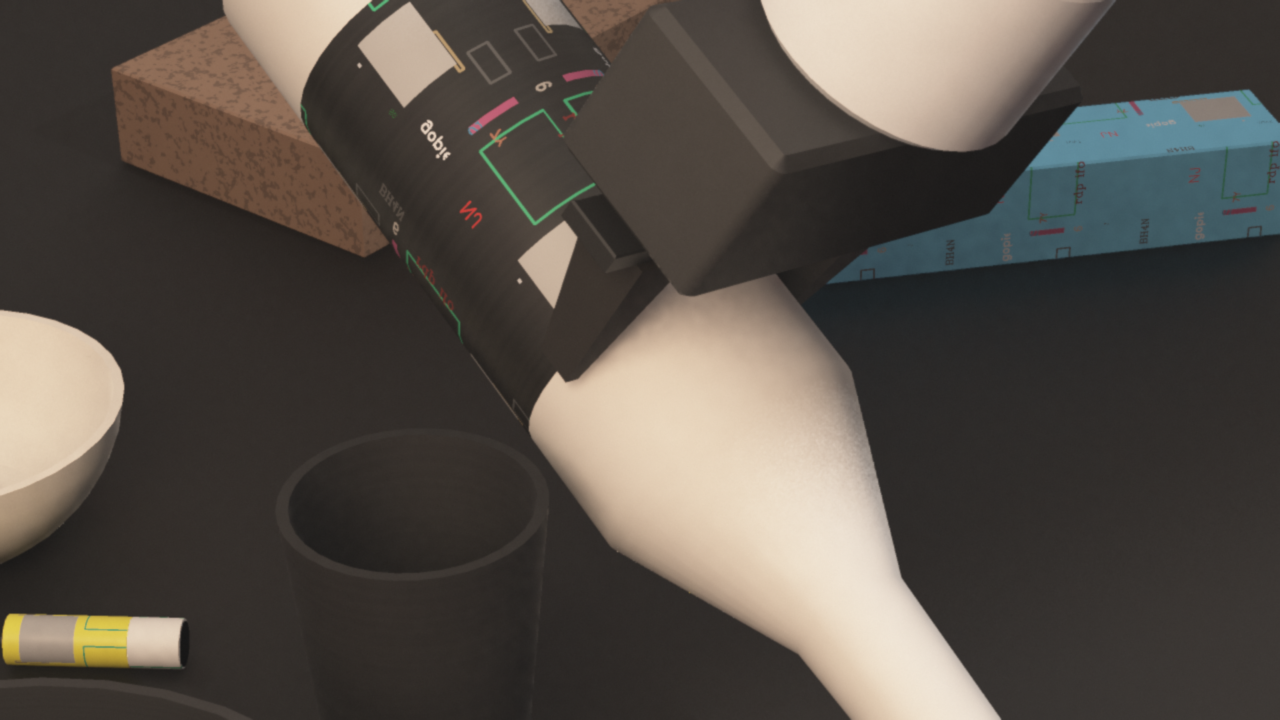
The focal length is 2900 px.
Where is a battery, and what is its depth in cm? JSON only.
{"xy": [95, 641], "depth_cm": 80.4}
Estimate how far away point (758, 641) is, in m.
0.82
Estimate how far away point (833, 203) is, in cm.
66.5
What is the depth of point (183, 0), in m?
1.21
